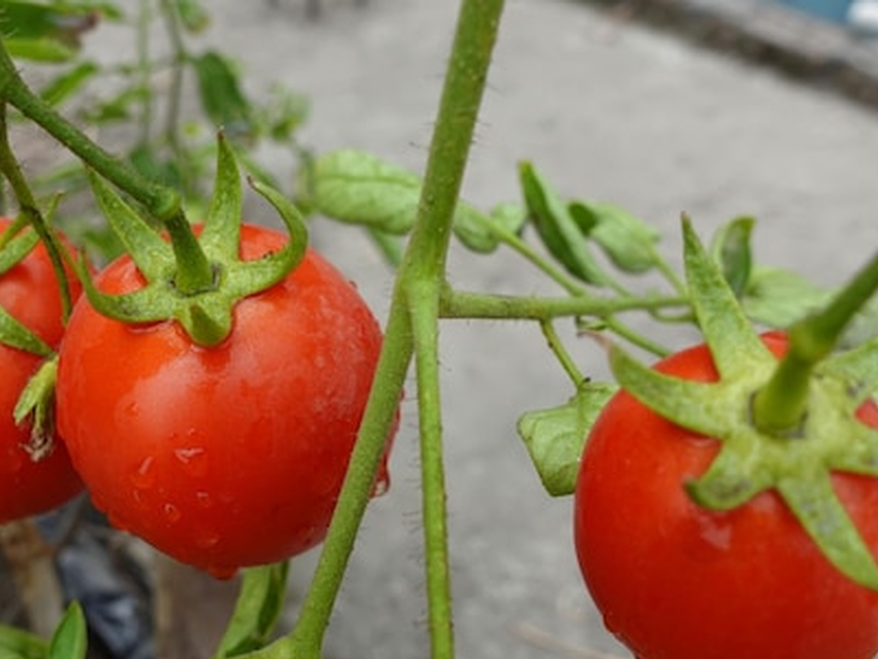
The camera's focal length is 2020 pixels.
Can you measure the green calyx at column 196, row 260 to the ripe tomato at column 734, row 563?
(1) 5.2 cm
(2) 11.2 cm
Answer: 2
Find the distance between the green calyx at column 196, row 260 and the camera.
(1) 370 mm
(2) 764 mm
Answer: 1
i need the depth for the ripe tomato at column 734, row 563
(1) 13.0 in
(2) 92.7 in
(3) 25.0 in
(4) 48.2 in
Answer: 1
